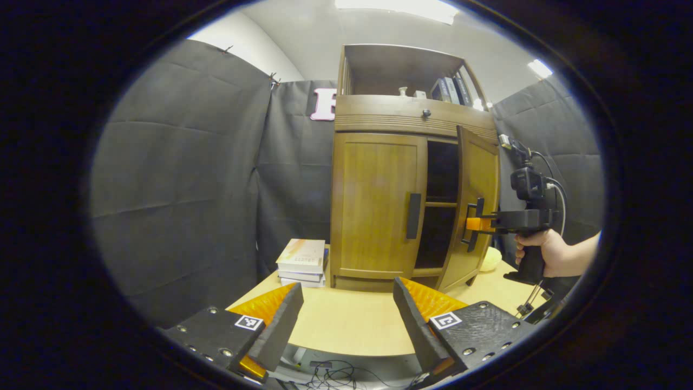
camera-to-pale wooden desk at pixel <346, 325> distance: 40.0 cm
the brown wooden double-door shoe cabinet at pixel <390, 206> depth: 53.2 cm
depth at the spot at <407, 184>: 51.5 cm
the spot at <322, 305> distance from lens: 50.2 cm
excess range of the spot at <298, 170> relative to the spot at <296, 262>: 49.2 cm
